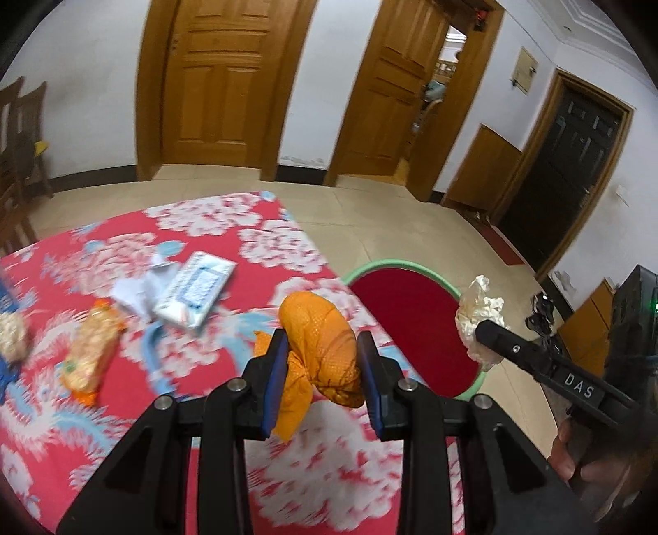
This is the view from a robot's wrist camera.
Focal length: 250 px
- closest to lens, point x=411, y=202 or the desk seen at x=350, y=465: The desk seen at x=350, y=465.
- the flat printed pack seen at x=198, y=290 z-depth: 22 cm.
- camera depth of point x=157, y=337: 19 cm.
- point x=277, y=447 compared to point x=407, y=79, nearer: Point x=277, y=447.
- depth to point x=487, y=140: 166 cm.
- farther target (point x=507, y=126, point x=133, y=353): Point x=507, y=126.
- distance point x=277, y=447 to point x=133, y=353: 15 cm.
